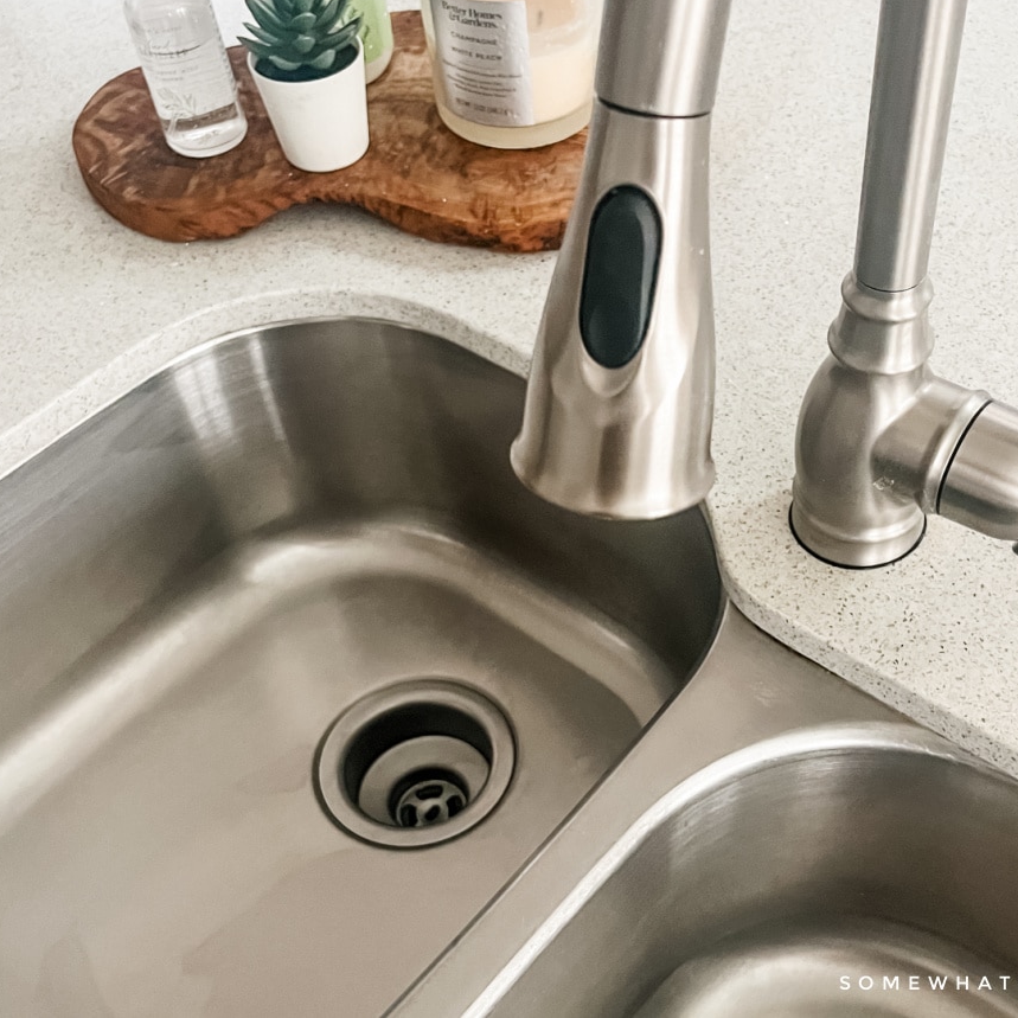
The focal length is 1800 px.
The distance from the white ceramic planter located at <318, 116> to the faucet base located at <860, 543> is 36.2 centimetres.
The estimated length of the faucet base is 5.6 centimetres.
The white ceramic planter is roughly 7.1 centimetres across.
